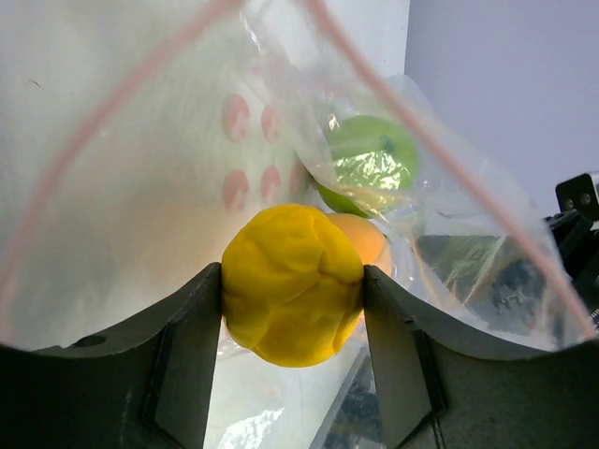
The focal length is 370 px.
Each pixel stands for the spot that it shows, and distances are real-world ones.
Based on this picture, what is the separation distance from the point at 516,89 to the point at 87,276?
0.700 m

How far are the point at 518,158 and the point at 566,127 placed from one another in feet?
0.266

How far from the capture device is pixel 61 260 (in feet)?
0.399

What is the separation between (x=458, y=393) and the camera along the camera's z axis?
60 mm

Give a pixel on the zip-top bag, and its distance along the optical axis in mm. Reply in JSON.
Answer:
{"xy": [141, 187], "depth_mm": 148}

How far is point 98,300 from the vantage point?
0.137 m

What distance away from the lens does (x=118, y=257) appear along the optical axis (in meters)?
0.142

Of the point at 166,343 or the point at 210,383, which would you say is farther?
the point at 210,383

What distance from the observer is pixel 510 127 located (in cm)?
62.8

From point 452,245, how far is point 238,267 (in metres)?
0.201

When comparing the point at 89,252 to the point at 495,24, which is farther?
the point at 495,24

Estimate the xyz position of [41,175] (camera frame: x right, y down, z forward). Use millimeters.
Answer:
(-81, -16, 113)

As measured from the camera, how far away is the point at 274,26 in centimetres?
22.5

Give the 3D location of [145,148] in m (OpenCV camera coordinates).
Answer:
(-0.063, -0.032, 0.148)

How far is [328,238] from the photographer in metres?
0.132

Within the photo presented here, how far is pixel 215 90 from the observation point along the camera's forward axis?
0.598 feet

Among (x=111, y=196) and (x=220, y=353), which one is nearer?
(x=111, y=196)

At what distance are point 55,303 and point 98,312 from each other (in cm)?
1.8
